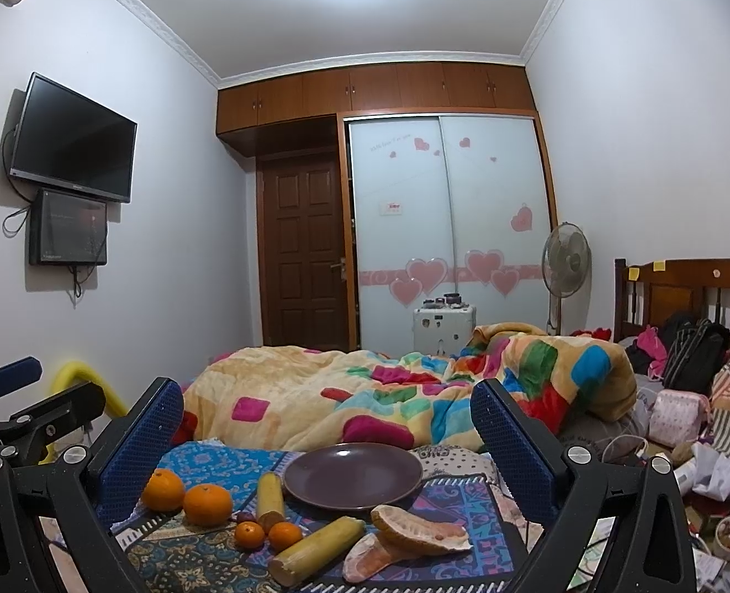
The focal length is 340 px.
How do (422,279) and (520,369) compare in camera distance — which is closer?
(520,369)

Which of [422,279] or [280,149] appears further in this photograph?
[280,149]

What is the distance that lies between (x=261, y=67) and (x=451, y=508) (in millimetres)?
2936

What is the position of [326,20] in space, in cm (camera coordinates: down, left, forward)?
(-182.9, 19.8, 171.5)

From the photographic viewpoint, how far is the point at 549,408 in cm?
66.8

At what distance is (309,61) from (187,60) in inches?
37.56

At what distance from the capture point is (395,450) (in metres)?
0.508

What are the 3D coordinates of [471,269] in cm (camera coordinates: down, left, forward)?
(-18.0, -73.4, 227.4)

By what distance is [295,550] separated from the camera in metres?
0.253

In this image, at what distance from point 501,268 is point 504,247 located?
0.152 m

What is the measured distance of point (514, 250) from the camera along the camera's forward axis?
2.230 metres

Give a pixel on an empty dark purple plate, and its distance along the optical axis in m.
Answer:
(353, 467), 0.475 m

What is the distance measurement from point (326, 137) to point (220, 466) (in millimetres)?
2749

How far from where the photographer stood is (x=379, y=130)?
229.1cm

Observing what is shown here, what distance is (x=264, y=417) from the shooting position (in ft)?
2.524

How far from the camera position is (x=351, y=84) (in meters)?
2.231

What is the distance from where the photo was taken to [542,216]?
2193 millimetres

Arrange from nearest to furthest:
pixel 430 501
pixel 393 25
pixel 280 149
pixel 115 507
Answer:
1. pixel 115 507
2. pixel 430 501
3. pixel 393 25
4. pixel 280 149
